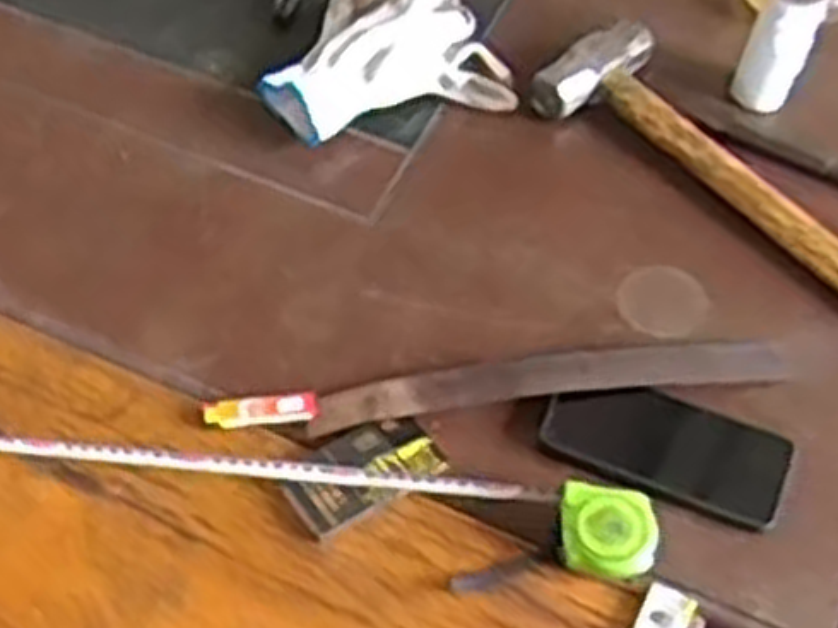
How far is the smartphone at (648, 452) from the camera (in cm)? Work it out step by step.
Edge pixels: (545, 404), (785, 490)
Real size across the line of sight: about 17.0 cm
Size in pixels = sqrt((785 - 545)^2 + (490 - 404)^2) = 255 px
Focal length: about 1280 px
Depth = focal length * real size / size in pixels = 1280 * 17.0 / 255 = 85.3 cm
